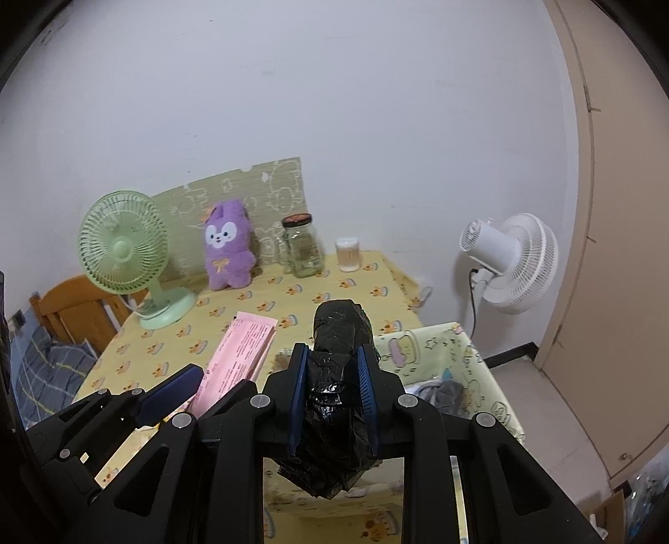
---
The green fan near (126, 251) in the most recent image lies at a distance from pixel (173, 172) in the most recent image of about 0.31 meters.
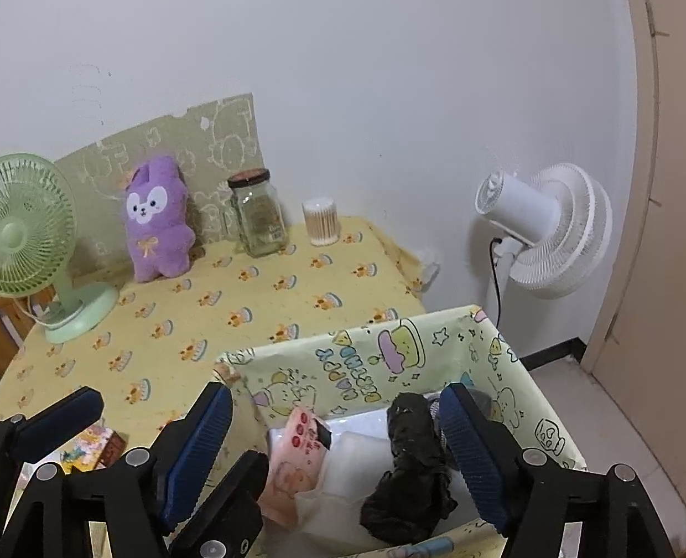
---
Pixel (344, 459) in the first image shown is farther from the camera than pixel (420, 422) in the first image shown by 0.03 meters.
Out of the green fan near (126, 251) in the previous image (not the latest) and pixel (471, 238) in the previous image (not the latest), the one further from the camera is pixel (471, 238) in the previous image (not the latest).
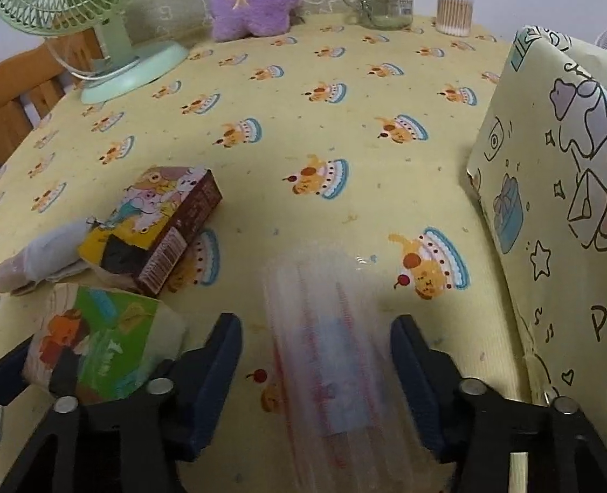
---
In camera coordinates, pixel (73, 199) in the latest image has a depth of 0.21 meters.
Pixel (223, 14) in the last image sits 0.38 meters from the camera.
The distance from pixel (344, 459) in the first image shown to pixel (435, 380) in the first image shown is 0.22 meters.
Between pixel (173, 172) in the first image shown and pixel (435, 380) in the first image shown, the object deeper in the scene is pixel (173, 172) in the first image shown.
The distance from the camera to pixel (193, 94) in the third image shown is 0.30 meters.
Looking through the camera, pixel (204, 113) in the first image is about 0.49 meters away.
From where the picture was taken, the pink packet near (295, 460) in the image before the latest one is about 0.21 meters away.
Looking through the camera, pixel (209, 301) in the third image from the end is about 0.58 meters away.
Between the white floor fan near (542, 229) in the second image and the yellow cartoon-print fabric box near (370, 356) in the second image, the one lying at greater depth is the white floor fan.
